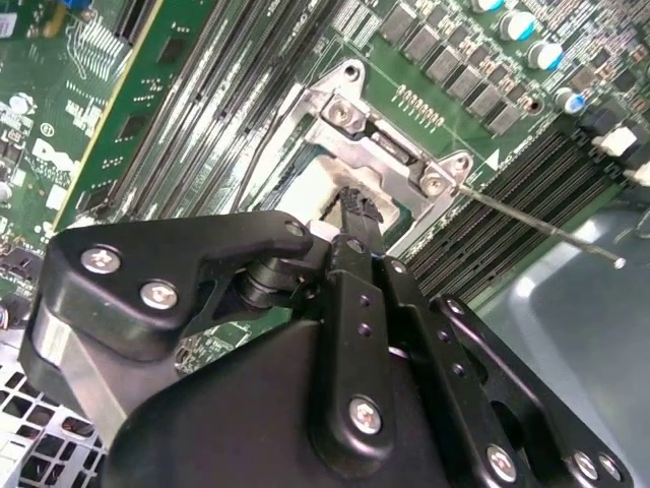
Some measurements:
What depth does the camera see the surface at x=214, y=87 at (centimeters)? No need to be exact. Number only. 14
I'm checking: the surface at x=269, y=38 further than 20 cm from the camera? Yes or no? No
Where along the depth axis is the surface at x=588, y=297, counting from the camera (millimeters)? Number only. 160
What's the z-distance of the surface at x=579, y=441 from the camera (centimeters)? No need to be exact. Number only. 8
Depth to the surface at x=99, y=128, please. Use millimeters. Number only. 121
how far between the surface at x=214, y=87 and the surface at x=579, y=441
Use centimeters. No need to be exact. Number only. 15
